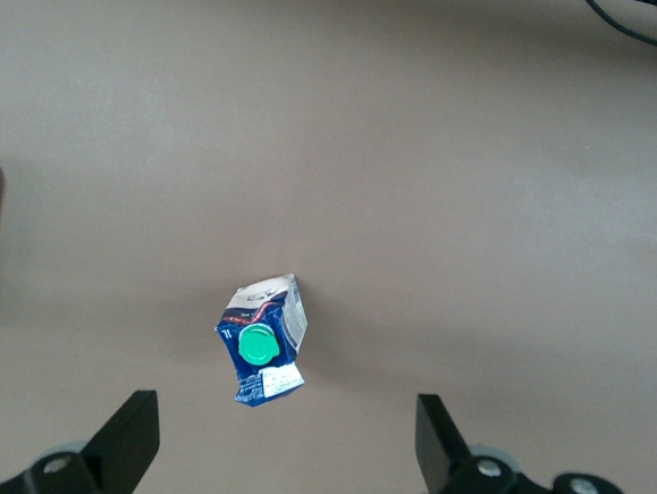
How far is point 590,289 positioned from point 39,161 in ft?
2.36

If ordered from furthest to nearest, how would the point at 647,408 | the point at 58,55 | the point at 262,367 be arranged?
the point at 647,408 → the point at 58,55 → the point at 262,367

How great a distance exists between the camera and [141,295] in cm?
55.5

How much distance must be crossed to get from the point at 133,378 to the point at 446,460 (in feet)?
1.78

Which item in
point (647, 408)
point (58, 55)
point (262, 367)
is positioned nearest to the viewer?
point (262, 367)

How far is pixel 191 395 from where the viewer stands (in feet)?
1.86

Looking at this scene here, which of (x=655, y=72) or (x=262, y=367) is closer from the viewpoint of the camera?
(x=262, y=367)

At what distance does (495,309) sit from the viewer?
0.57m

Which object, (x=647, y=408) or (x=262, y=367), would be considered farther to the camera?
(x=647, y=408)

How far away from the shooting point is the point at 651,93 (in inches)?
21.78

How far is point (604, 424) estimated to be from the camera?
1.912ft

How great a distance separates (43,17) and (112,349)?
1.382 ft

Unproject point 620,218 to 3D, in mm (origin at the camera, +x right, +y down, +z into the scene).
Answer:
(373, -36, 563)

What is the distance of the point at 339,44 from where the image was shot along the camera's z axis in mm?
538

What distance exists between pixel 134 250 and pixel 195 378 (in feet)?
0.60

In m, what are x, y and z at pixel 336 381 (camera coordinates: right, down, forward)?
(0.010, 0.173, 0.570)

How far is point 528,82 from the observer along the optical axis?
0.55 meters

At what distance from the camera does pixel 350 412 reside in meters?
0.57

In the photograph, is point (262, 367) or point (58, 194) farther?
point (58, 194)

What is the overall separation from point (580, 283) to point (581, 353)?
9.3cm

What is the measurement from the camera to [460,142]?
55.1 centimetres

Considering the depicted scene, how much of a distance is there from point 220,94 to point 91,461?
19.57 inches

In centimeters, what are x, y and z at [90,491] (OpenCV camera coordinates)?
(-5.4, 5.5, 9.8)
